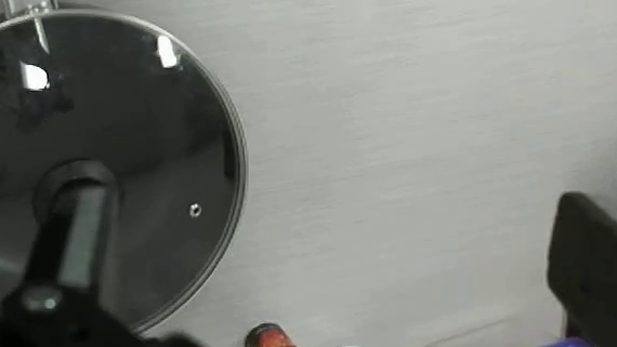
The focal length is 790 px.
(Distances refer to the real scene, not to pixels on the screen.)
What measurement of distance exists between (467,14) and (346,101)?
133 millimetres

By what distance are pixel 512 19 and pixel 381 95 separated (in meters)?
0.140

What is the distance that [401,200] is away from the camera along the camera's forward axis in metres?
0.766

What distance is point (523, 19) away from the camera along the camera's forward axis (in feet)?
2.478

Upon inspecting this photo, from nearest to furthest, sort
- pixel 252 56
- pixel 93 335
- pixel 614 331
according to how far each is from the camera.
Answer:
pixel 93 335
pixel 614 331
pixel 252 56

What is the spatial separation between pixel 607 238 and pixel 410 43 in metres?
0.581

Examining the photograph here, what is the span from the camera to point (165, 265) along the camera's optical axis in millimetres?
533

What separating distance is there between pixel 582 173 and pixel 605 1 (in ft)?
0.553

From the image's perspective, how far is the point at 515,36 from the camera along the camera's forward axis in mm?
758

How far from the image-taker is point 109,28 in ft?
1.685

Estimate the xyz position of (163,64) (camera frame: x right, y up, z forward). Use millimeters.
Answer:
(-97, 73, 523)

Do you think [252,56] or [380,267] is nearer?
[252,56]

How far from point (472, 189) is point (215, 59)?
0.954 ft

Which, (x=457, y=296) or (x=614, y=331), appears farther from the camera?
(x=457, y=296)

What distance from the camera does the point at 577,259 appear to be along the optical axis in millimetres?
162

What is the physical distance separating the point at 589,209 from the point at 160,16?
51.2 cm

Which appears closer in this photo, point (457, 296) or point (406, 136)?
point (406, 136)

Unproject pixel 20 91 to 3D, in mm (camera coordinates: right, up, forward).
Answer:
(-196, 56, 516)

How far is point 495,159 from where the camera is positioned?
0.793 m

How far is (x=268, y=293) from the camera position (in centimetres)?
74.2

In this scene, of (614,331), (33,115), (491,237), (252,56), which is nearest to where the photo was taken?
(614,331)

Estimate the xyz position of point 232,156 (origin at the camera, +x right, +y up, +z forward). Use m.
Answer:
(-0.052, 0.012, 0.532)

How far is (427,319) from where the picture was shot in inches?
32.31
